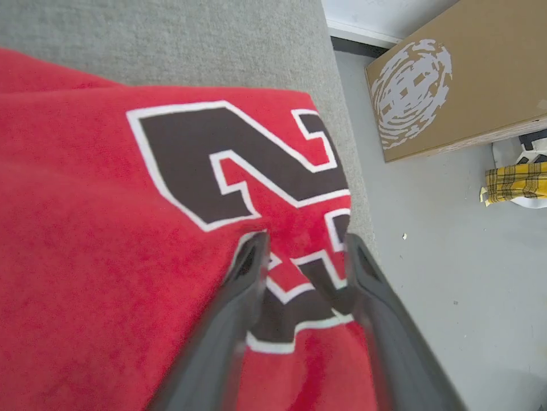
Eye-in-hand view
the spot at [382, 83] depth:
25in.
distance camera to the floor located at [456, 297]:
29in.
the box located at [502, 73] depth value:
16in.
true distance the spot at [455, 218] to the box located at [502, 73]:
18in.
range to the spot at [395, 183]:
26in.
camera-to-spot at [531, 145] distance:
29in.
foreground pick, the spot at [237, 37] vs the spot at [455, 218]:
The spot at [237, 37].
